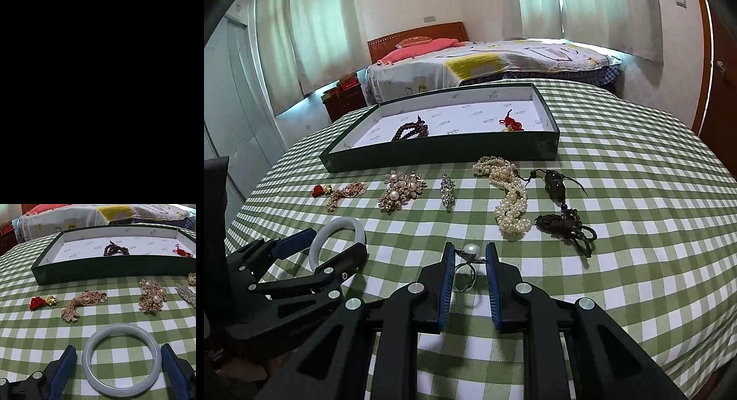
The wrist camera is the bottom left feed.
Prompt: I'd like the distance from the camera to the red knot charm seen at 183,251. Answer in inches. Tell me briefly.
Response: 9.4 inches, roughly.

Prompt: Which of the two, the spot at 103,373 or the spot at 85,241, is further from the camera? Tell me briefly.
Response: Farther: the spot at 85,241

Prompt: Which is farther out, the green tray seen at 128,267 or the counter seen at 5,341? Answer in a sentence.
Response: I'd go with the green tray.

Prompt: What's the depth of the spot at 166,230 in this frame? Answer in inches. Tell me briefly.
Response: Around 12.6 inches.

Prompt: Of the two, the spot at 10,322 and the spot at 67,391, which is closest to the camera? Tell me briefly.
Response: Looks like the spot at 67,391.

